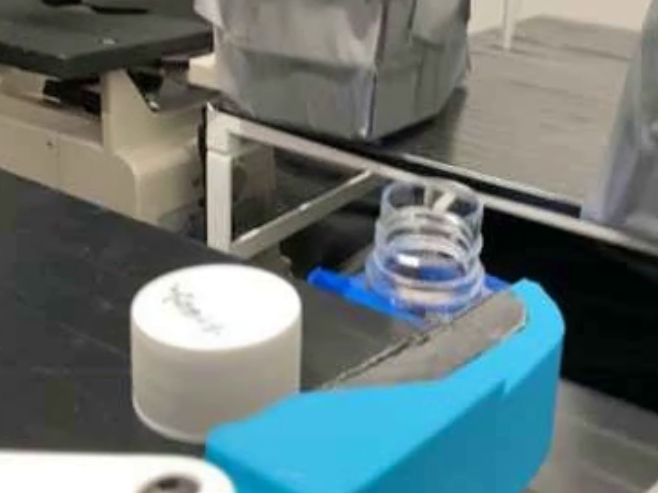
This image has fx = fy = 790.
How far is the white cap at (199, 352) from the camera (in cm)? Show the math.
True size ≈ 3.7 cm
Edge pixels: (131, 352), (299, 352)
Apparent size = 299 - 131 = 168 px
Distance from the camera = focal length * true size / apparent size = 790 * 3.7 / 168 = 17.4 cm
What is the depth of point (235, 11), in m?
0.381
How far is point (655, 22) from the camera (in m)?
0.270
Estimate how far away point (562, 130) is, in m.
0.434
